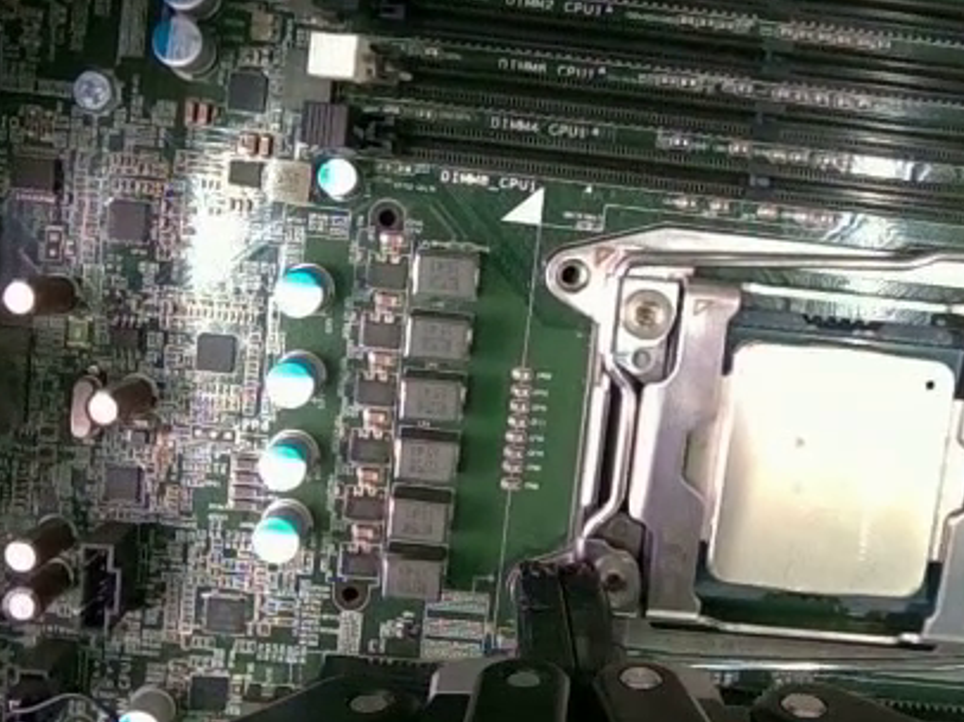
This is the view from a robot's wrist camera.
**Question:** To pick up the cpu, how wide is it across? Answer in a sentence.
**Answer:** Measured across, the cpu comes to 4.0 cm.

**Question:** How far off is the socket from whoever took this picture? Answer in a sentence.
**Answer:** Along the camera's viewing axis, the socket is 16.1 cm out.

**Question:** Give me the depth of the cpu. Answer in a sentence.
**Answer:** From where the picture was taken, the cpu is about 16.0 cm away.

